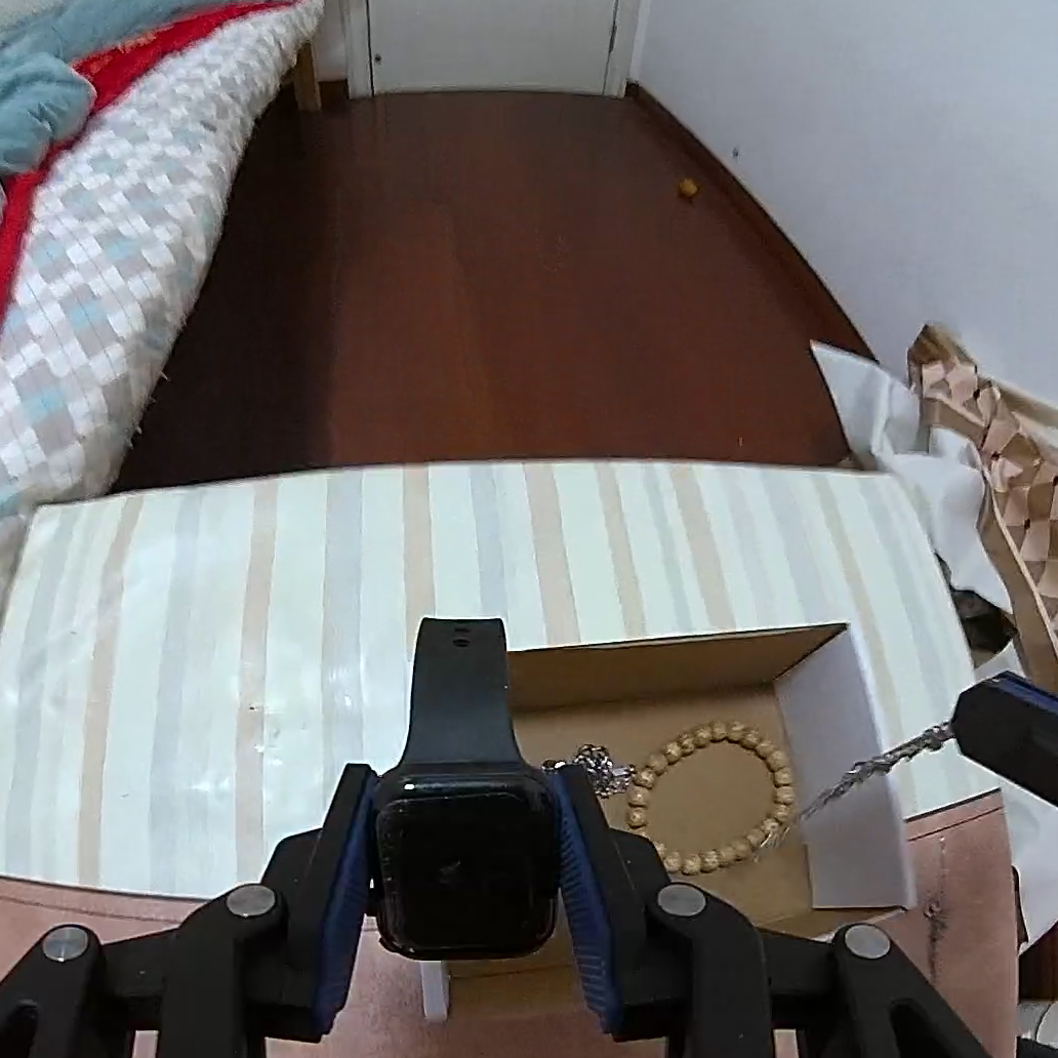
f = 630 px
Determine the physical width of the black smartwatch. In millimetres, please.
About 29 millimetres.
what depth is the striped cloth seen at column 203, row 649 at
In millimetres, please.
About 284 millimetres.
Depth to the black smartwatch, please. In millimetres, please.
About 102 millimetres.
